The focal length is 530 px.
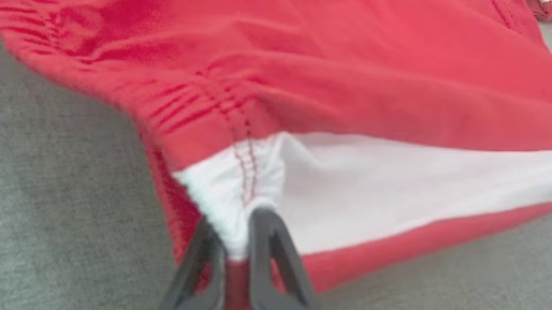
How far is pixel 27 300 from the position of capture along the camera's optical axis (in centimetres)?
11.8

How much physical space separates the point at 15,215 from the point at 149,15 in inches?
3.19

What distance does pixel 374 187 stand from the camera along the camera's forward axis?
0.531 feet

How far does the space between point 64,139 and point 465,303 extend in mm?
160

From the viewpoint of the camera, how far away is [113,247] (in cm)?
13.8

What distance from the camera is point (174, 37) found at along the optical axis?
0.164 metres

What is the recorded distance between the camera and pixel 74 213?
0.137m

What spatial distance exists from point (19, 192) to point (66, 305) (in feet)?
0.111

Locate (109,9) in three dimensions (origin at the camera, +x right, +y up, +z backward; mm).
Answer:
(-52, 46, -164)

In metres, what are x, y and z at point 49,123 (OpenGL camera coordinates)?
(-0.067, 0.010, -0.150)

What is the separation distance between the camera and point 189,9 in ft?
0.610

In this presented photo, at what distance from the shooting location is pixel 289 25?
21.0 centimetres

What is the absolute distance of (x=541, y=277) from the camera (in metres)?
0.240

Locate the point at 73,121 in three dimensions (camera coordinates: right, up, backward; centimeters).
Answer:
(-6.1, 1.0, -15.5)

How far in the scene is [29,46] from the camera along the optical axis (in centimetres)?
13.5
